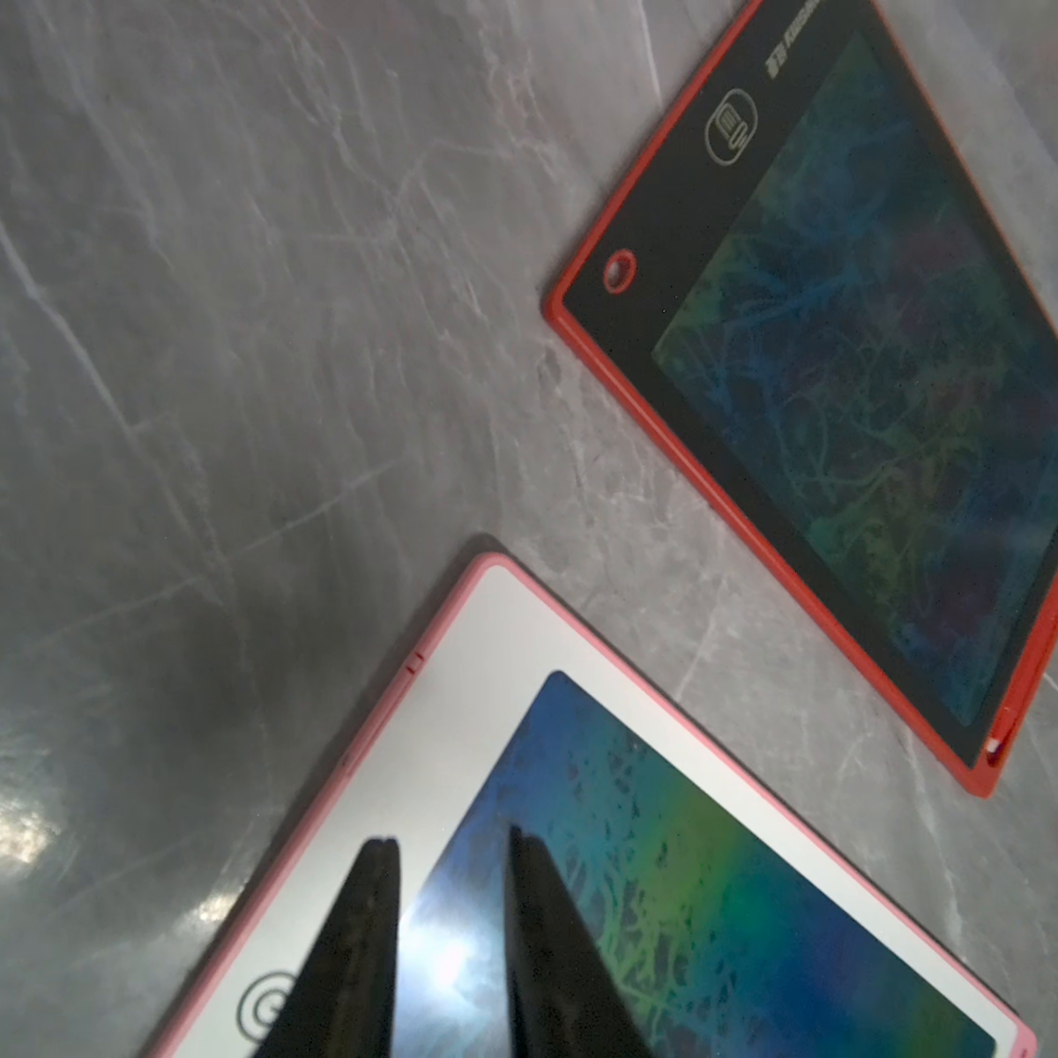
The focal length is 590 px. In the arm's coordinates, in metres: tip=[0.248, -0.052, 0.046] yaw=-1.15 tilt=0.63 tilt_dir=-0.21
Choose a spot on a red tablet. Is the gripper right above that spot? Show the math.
Red tablet: at (793, 299)
Going straight down, the gripper lands at: (411, 783)
Gap right in the image: about 0.111 m
Gap up in the image: about 0.113 m
Image right, in the arm's axes = (cos(yaw), sin(yaw)) = (cos(-1.15), sin(-1.15)) = (0.408, -0.913)
Image up, in the arm's axes = (-sin(yaw), cos(yaw)) = (0.913, 0.408)
Move = gap right * image right + gap up * image up = 0.111 * (0.408, -0.913) + 0.113 * (0.913, 0.408) = (0.148, -0.055) m
Goal = tip + move = (0.248, -0.052) + (0.148, -0.055) = (0.396, -0.107) m
Distance to move = sqrt(0.148^2 + (-0.055)^2) = 0.158 m
Lined up (within 0.02 m)? 0.158 >= 0.02, so no
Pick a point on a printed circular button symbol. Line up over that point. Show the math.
Printed circular button symbol: at (264, 986)
Going straight down, the gripper lands at: (411, 783)
Gap right in the image: about -0.029 m
Gap up in the image: about -0.034 m
Image right, in the arm's axes = (cos(yaw), sin(yaw)) = (cos(-1.15), sin(-1.15)) = (0.408, -0.913)
Image up, in the arm's axes = (-sin(yaw), cos(yaw)) = (0.913, 0.408)
Move = gap right * image right + gap up * image up = -0.029 * (0.408, -0.913) + (-0.034) * (0.913, 0.408) = (-0.043, 0.013) m
Goal = tip + move = (0.248, -0.052) + (-0.043, 0.013) = (0.205, -0.039) m
Distance to move = sqrt((-0.043)^2 + 0.013^2) = 0.045 m
Lined up before moving (within 0.02 m)? 0.045 >= 0.02, so no
